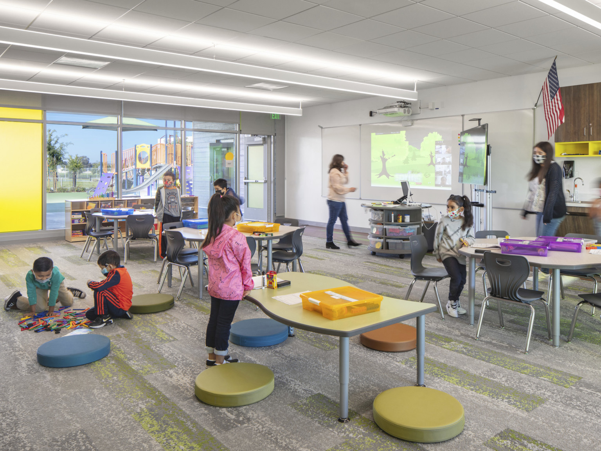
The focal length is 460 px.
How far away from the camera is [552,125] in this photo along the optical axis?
7.38 m

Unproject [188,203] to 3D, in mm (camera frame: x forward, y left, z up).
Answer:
(12031, 2904, 573)

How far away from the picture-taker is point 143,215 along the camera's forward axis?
7914mm

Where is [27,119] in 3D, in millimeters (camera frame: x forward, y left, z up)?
(10203, 5996, 2317)

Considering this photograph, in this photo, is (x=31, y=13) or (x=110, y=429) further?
(x=31, y=13)

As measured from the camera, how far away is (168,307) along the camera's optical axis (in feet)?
17.4

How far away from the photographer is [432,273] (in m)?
5.18

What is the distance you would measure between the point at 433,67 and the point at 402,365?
5892 mm

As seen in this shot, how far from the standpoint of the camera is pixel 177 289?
6270mm

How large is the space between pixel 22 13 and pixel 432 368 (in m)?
5.65

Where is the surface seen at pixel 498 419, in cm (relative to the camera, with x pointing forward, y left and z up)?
(295, -126, -123)

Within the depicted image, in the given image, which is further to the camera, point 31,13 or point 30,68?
point 30,68

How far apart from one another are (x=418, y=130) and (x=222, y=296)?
8218 mm

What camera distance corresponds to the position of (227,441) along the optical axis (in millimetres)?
2691

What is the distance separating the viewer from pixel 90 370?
12.0 feet

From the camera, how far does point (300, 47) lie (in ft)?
21.8

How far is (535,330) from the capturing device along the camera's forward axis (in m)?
4.66

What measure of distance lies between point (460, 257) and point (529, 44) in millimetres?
3524

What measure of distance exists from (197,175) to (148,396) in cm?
1019

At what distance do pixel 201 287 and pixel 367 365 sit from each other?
8.88ft

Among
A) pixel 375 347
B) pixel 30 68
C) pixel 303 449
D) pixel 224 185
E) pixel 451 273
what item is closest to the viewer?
pixel 303 449

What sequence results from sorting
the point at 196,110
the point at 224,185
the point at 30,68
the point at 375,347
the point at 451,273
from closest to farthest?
the point at 375,347, the point at 451,273, the point at 224,185, the point at 30,68, the point at 196,110

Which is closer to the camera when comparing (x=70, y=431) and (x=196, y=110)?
(x=70, y=431)
